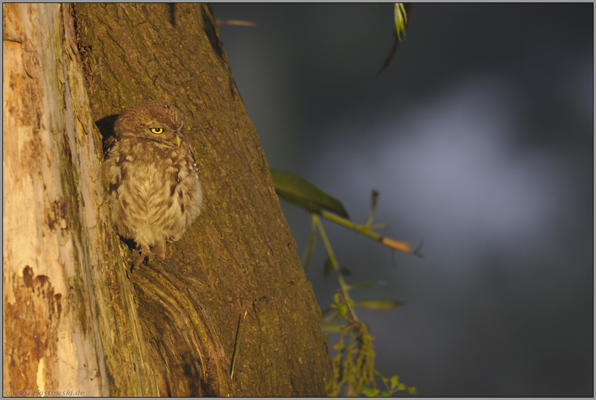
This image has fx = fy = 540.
farthest of pixel [273, 280] and the green leaf located at [305, 193]: the green leaf located at [305, 193]
closer to camera (pixel [36, 302] vs pixel [130, 71]): pixel [36, 302]
pixel [202, 175] depth (from camera): 20.0 inches
line length pixel [36, 302] to the green leaf located at [305, 193]: 13.5 inches
est. distance pixel [273, 280] to pixel [130, 71]: 9.3 inches
